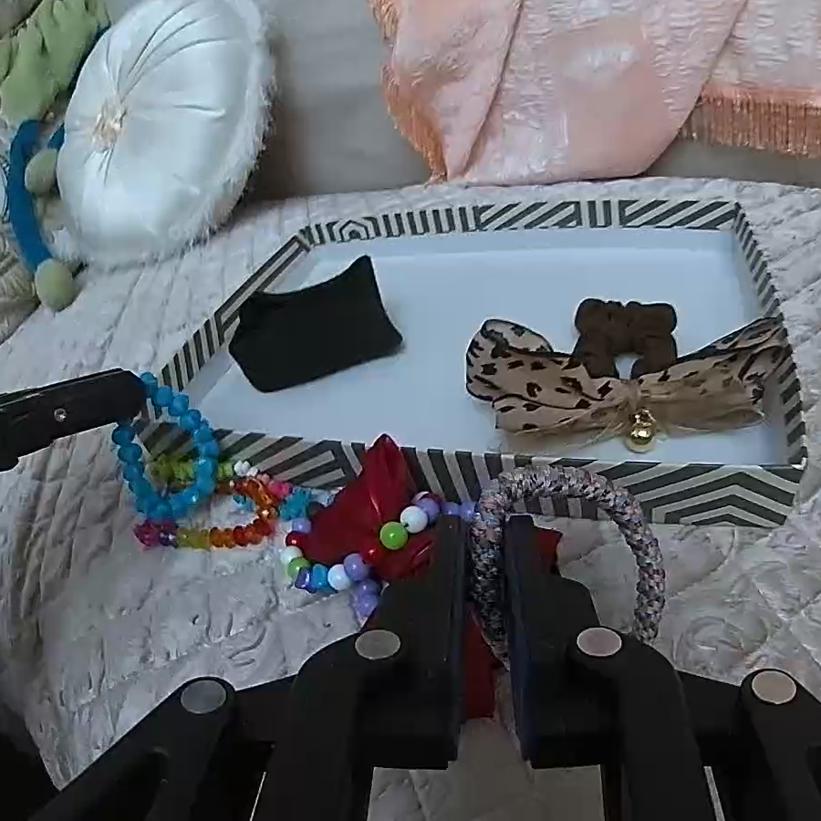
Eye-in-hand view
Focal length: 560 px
[request] To keep the black pouch from colliding with the leopard bow, which sideways direction in the image should it not be moved, left or right?
A) left
B) right
[reply] B) right
[request] Suppose the leopard bow gets nudged to the right in the picture; would it end up more centred?
A) yes
B) no
[reply] B) no
